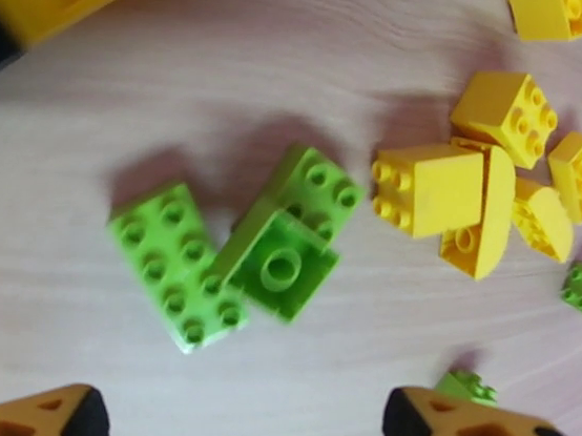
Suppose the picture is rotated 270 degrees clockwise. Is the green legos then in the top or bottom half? Bottom
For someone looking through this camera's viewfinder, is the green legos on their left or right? Left
